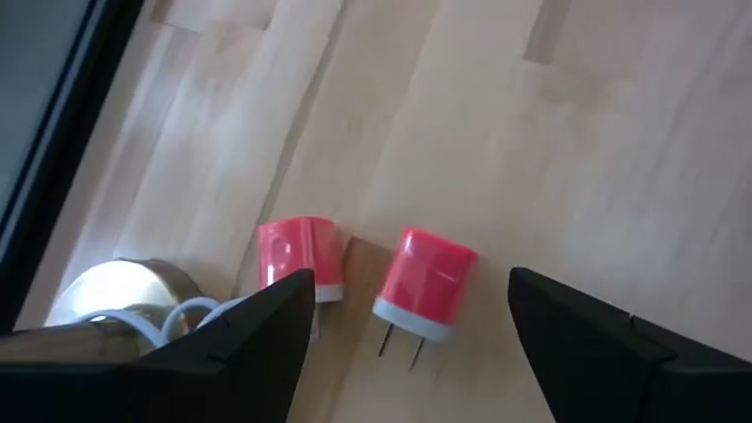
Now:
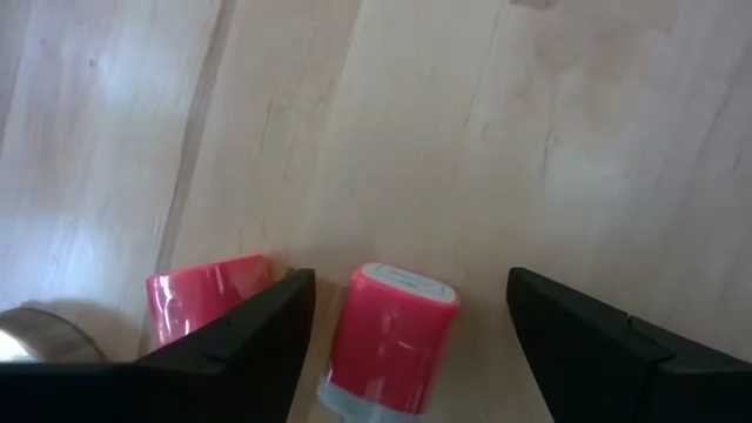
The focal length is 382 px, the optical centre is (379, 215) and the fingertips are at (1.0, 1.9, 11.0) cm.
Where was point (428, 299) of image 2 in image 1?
[458, 245]
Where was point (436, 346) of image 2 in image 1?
[461, 279]
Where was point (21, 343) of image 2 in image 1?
[157, 277]
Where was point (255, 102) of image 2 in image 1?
[340, 119]
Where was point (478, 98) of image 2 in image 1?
[499, 121]
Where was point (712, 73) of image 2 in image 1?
[665, 109]
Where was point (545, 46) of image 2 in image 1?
[548, 89]
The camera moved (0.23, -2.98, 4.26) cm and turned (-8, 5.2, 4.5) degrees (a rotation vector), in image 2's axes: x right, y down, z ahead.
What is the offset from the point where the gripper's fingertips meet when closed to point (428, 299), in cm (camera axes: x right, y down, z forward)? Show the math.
In image 1: (458, 245)
Lens distortion: small
Corrected for the turn = (458, 245) rotated by (8, -5.2, -4.5) degrees = (422, 187)
Parallax in y = 187 - 299 = -112 px
Pixels from centre = 187 - 215 = -28 px
Depth = (focal length * move down - pixels from centre * move ahead) / parallax = (382 * (-2.98) - (-28) * 4.26) / (-112) = (-1138.36 - (-119.28)) / (-112) = -1019.08 / (-112) = 9.1 cm
Right of the camera = (x - centre x) * depth / focal length = (428 - 379) * 9.1 / 382 = 1.2 cm
Down from the camera = (y - centre y) * depth / focal length = (299 - 215) * 9.1 / 382 = 2.0 cm
From the fingertips = (right, down, depth) - fingertips = (1.2, 2.0, 9.1) - (1.0, 1.9, 11.0) = (0.2, 0.1, -1.9) cm
Would the fingertips close on that exact spot? yes
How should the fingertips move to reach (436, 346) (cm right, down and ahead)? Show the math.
In image 1: (461, 279)
Lens distortion: small
Corrected for the turn = (461, 279) rotated by (8, -5.2, -4.5) degrees = (427, 219)
Parallax in y = 219 - 346 = -127 px
Pixels from centre = 219 - 215 = 4 px
Depth = (focal length * move down - pixels from centre * move ahead) / parallax = (382 * (-2.98) - 4 * 4.26) / (-127) = (-1138.36 - 17.04) / (-127) = -1155.4 / (-127) = 9.1 cm
Right of the camera = (x - centre x) * depth / focal length = (436 - 379) * 9.1 / 382 = 1.4 cm
Down from the camera = (y - centre y) * depth / focal length = (346 - 215) * 9.1 / 382 = 3.1 cm
From the fingertips = (right, down, depth) - fingertips = (1.4, 3.1, 9.1) - (1.0, 1.9, 11.0) = (0.4, 1.2, -1.9) cm
Would the fingertips close on that exact spot? yes
